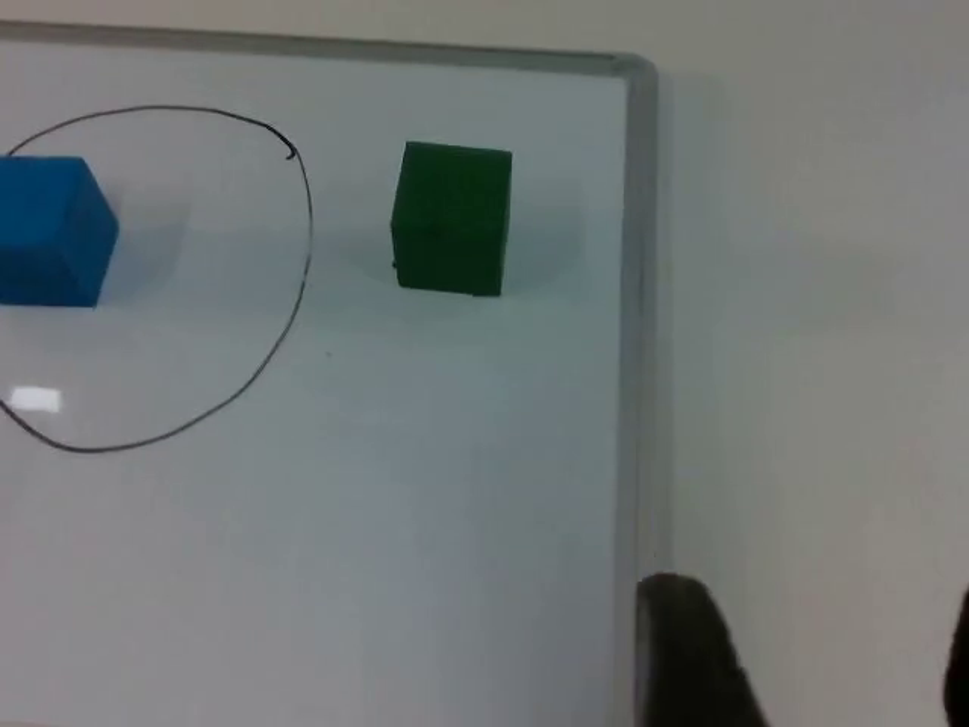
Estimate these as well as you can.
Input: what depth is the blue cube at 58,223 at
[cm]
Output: Roughly 40.6cm from the viewpoint.
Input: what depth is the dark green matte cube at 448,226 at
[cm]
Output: Roughly 40.2cm from the viewpoint.
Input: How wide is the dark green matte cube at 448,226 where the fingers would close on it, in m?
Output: Looks like 0.050m.
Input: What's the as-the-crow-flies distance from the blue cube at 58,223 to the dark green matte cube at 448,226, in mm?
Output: 170mm or so.
